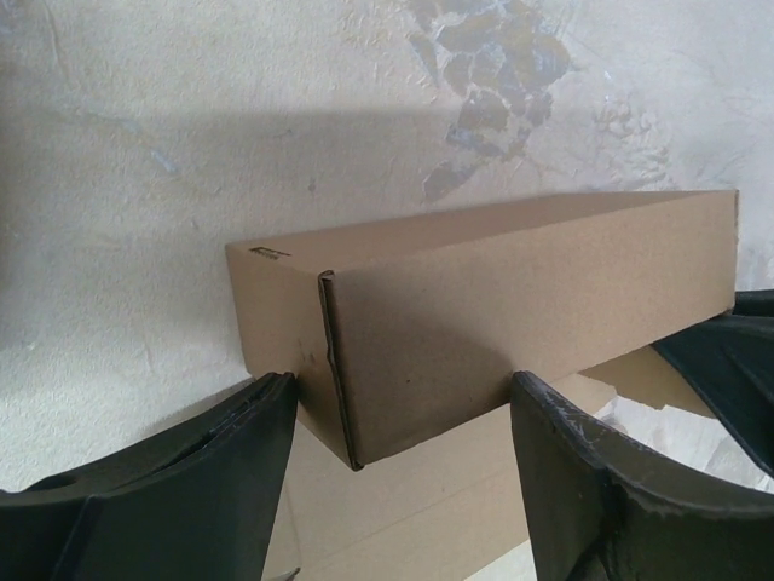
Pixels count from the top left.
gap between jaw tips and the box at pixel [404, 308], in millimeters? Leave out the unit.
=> 30
